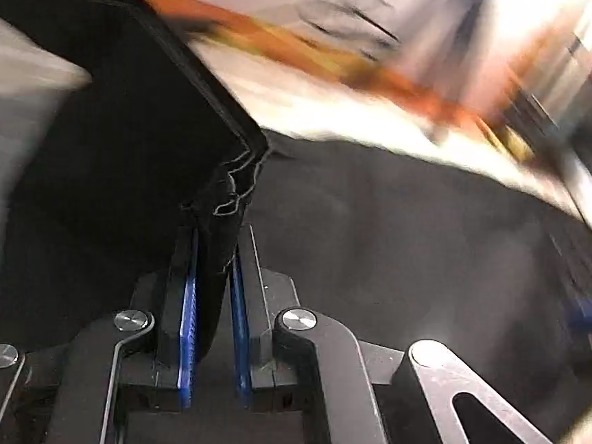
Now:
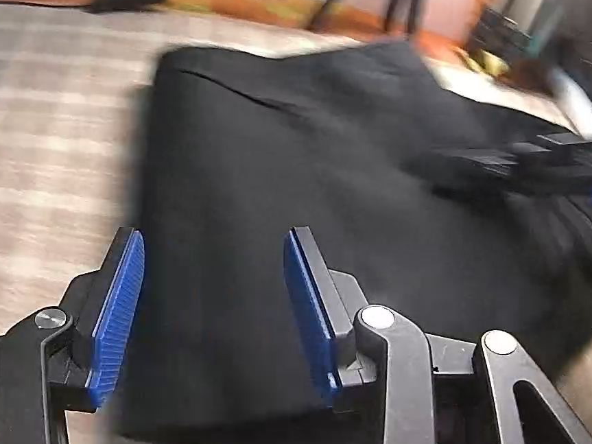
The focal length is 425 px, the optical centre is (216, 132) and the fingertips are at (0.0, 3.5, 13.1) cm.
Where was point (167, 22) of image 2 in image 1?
[211, 55]
